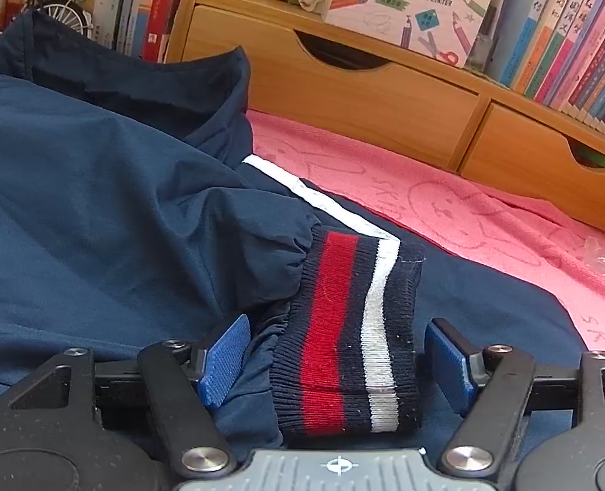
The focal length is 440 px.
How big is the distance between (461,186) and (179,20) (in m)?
0.249

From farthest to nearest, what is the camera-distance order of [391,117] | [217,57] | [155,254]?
[391,117] > [217,57] > [155,254]

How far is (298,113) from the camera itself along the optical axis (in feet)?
1.082

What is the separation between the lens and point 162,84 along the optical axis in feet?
0.878

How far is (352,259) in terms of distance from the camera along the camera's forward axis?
0.154 m

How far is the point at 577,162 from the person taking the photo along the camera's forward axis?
13.22 inches

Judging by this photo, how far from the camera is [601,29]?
29.9 cm

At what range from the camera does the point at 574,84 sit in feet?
1.095

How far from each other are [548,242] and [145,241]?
0.920 feet

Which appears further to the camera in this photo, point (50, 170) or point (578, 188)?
point (578, 188)

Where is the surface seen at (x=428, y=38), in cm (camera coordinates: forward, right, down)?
(29.9, 9.1, -15.2)

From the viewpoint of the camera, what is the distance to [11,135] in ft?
0.491

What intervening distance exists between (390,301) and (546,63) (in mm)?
300

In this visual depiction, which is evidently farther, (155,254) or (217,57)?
(217,57)

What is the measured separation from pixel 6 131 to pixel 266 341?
0.131m

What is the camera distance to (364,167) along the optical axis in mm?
316

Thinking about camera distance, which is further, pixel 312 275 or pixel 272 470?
pixel 312 275

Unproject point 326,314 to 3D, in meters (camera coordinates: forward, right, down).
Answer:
(0.140, 0.007, 0.022)

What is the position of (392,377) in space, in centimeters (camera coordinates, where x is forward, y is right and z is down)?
(12.7, 2.6, 3.9)

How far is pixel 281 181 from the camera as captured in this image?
21.5 cm

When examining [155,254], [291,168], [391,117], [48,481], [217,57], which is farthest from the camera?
[391,117]

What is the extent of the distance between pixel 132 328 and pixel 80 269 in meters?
0.027

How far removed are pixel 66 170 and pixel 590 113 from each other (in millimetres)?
430
